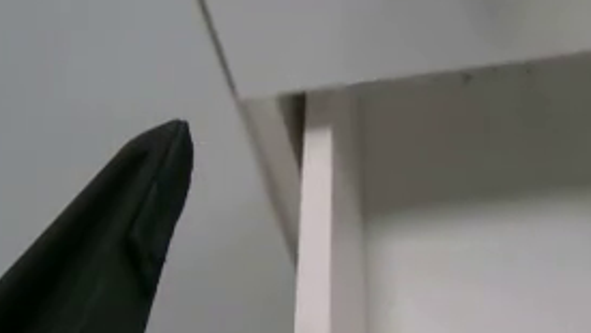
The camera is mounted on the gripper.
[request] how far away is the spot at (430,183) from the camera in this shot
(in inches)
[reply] 23 in
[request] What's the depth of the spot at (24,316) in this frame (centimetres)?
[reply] 9 cm
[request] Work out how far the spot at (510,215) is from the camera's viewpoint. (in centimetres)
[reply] 54 cm
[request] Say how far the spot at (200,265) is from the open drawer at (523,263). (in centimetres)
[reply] 24 cm
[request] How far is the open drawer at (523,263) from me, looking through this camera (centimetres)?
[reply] 51 cm
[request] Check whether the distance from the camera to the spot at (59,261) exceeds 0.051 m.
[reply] yes
